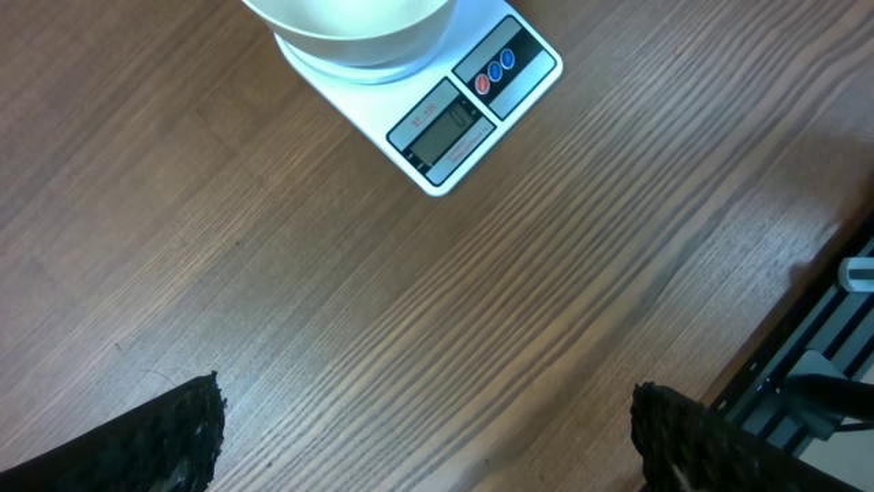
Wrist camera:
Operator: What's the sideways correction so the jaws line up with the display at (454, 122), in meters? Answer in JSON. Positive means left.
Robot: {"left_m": -0.012}
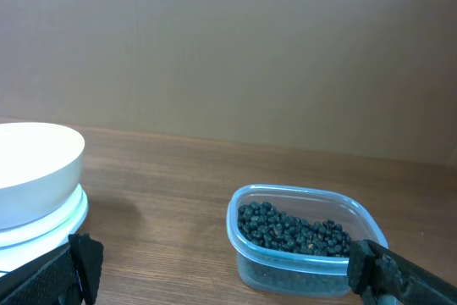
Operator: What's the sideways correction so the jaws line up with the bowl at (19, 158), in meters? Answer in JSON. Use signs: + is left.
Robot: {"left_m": 0.280}
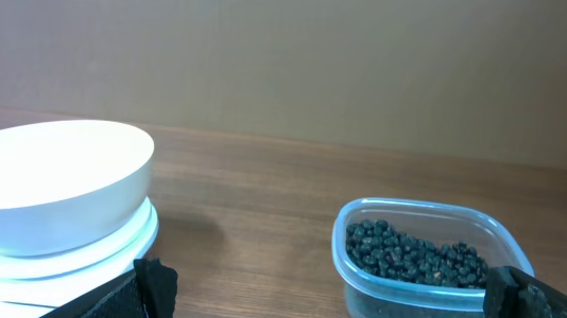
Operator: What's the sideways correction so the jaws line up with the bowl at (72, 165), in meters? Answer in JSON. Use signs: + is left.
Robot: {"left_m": 0.280}
